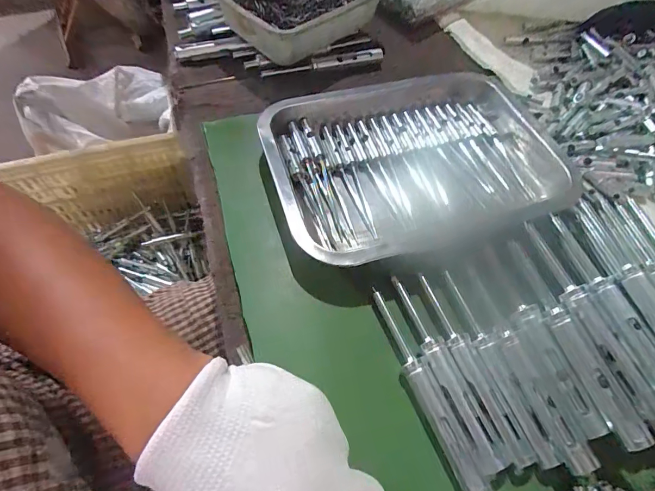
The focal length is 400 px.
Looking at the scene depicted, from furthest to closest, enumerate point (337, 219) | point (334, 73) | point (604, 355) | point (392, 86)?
point (334, 73) → point (392, 86) → point (337, 219) → point (604, 355)

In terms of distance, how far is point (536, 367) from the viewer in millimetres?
270

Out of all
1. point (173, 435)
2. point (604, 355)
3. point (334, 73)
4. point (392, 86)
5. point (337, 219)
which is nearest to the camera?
point (173, 435)

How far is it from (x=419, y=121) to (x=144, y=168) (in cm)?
63.1

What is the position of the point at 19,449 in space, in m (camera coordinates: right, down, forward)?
(-0.152, 0.101, 0.196)

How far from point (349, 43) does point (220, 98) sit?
17.1cm

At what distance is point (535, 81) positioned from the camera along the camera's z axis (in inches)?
18.04

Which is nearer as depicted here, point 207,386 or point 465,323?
point 207,386

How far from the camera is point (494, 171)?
1.316 ft

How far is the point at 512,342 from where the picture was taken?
11.02 inches

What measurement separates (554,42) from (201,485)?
60.0cm

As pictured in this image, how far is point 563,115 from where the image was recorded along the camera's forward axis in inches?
16.80

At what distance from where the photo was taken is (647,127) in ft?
1.318

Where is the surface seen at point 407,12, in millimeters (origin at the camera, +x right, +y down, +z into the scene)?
(104, -302, 516)

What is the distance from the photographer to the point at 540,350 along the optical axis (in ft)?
0.892

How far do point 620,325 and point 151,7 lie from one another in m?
1.637

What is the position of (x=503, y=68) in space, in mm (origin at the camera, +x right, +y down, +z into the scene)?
(211, -213, 477)

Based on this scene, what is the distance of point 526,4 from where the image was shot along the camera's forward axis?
20.01 inches

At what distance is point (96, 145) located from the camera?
0.774 metres

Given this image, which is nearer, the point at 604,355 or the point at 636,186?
the point at 604,355

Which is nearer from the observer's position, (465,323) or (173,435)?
(173,435)

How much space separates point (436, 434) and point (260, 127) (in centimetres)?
27.9

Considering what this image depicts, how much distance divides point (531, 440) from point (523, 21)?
1.707 feet
